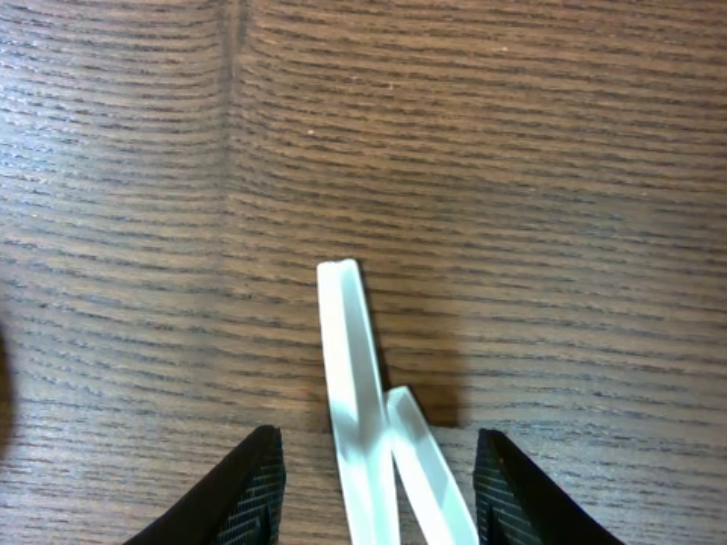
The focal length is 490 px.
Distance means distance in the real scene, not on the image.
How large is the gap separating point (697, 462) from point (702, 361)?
2.5cm

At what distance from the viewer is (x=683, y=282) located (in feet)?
0.324

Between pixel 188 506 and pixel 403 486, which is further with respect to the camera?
pixel 403 486

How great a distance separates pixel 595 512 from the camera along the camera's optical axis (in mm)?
111

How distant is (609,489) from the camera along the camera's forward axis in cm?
11.0

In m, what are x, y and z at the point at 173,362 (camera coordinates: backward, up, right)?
(-0.104, -0.019, -0.040)

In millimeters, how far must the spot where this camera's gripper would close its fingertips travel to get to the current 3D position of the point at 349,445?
11

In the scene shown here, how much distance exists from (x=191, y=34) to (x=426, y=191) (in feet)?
0.169

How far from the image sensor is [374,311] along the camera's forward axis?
0.329ft

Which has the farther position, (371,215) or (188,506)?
(371,215)

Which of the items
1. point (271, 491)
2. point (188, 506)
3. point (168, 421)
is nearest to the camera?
point (188, 506)

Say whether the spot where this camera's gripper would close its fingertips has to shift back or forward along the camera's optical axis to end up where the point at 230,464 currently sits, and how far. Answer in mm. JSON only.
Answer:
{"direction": "back", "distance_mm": 19}

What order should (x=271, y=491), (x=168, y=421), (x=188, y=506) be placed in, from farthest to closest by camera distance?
(x=168, y=421)
(x=271, y=491)
(x=188, y=506)

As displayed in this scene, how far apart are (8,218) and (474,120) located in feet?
0.303

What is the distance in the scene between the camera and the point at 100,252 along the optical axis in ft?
0.323

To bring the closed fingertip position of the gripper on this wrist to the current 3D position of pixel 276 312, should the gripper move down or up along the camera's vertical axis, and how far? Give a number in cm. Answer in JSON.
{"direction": "up", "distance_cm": 2.6}

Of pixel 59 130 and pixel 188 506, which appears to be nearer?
pixel 188 506

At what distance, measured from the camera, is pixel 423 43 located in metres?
0.089

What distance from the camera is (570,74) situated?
0.090 meters

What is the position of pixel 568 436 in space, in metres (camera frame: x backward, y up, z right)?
(-0.107, -0.036, 0.045)

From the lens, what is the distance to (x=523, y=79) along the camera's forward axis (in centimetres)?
9.0

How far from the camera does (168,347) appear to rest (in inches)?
4.04

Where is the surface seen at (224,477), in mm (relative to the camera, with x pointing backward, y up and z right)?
(-71, -30, -20)

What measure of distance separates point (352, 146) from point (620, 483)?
0.095 meters

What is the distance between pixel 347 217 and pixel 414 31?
0.119ft

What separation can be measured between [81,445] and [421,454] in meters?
0.074

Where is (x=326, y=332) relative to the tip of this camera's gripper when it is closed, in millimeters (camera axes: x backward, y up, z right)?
(-5, 22, -10)
